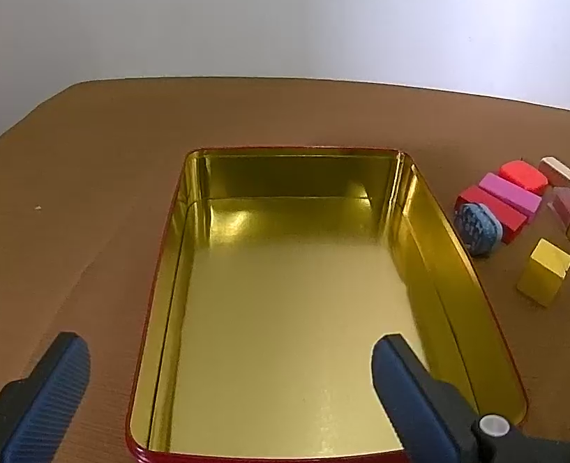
[request] The surface at (205, 32) vs the surface at (268, 177): how much deeper into the scene is the first, in cm?
[reply] 23.0 centimeters.
[request] Which is the more distant of the surface at (134, 142) and the surface at (127, 224)?
[reply] The surface at (134, 142).
[request] How far does the camera sit from the surface at (458, 167), in cm?
[reply] 40.6 centimeters.
[request] Depth to the surface at (77, 174), please. Measure in cm.
[reply] 39.8 centimeters.
[request] The surface at (439, 152) — depth, in cm?
[reply] 42.7 centimeters.
[request] What's the 3D distance the surface at (439, 152) to the surface at (205, 32), in cm?
[reply] 36.5 centimeters.
[request] distance from the surface at (268, 177) to the surface at (134, 142), in cm?
[reply] 20.0 centimeters.
[request] Work out how far the surface at (127, 224) is from the surface at (77, 174). Measure in cm.
[reply] 11.4 centimeters.
